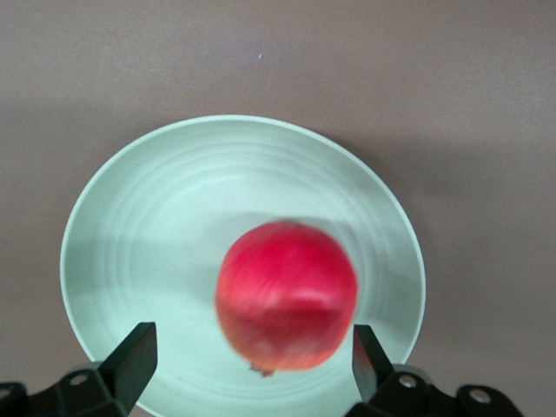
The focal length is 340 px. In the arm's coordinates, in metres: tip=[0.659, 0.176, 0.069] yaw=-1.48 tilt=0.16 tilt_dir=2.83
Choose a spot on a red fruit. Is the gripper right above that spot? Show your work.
Red fruit: at (287, 287)
Going straight down, the gripper lands at: (259, 326)
Offset right in the image ≈ 0.015 m
Offset up in the image ≈ 0.020 m
Image right, in the arm's axes = (cos(yaw), sin(yaw)) = (cos(-1.48), sin(-1.48)) = (0.091, -0.996)
Image up, in the arm's axes = (-sin(yaw), cos(yaw)) = (0.996, 0.091)
Move = offset right * image right + offset up * image up = 0.015 * (0.091, -0.996) + 0.020 * (0.996, 0.091) = (0.021, -0.013) m
New position = tip + move = (0.659, 0.176) + (0.021, -0.013) = (0.680, 0.163) m
Length of the move = sqrt(0.021^2 + (-0.013)^2) = 0.025 m
Lined up (within 0.02 m)? 0.025 >= 0.02, so no
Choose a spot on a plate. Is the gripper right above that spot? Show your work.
Plate: at (155, 221)
Going straight down, the gripper lands at: (259, 326)
Offset right in the image ≈ -0.072 m
Offset up in the image ≈ 0.037 m
Image right, in the arm's axes = (cos(yaw), sin(yaw)) = (cos(-1.48), sin(-1.48)) = (0.091, -0.996)
Image up, in the arm's axes = (-sin(yaw), cos(yaw)) = (0.996, 0.091)
Move = offset right * image right + offset up * image up = -0.072 * (0.091, -0.996) + 0.037 * (0.996, 0.091) = (0.030, 0.075) m
New position = tip + move = (0.659, 0.176) + (0.030, 0.075) = (0.689, 0.251) m
Length of the move = sqrt(0.030^2 + 0.075^2) = 0.081 m
Lined up (within 0.02 m)? 0.081 >= 0.02, so no
